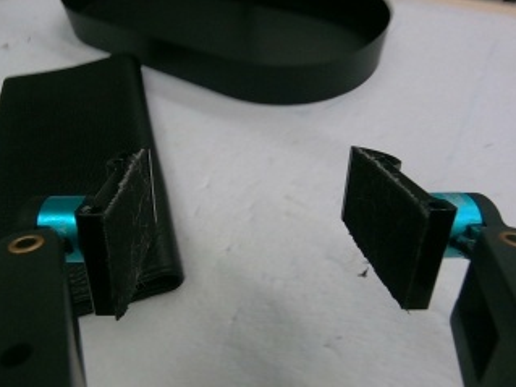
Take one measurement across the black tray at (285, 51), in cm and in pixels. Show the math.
Real size ≈ 21.0 cm
Edge pixels: (107, 51), (379, 51)
Apparent size = 379 - 107 = 272 px
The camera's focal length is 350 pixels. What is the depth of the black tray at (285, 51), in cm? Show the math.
Depth = focal length * real size / apparent size = 350 * 21.0 / 272 = 27.0 cm
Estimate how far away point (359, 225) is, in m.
0.103
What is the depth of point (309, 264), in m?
0.159
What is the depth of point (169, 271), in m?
0.143
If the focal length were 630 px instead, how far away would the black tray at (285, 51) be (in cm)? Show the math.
Depth = focal length * real size / apparent size = 630 * 21.0 / 272 = 48.6 cm
